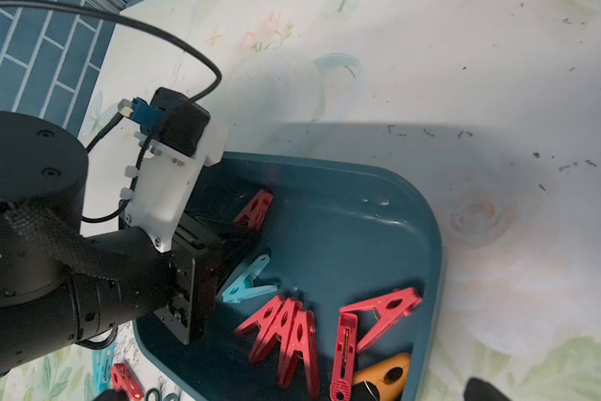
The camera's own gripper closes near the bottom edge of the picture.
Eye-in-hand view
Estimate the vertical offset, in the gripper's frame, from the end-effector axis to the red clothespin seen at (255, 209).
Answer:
6.1 cm down
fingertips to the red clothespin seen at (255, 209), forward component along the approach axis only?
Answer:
21.9 cm
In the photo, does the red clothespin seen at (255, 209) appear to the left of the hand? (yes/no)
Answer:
Yes
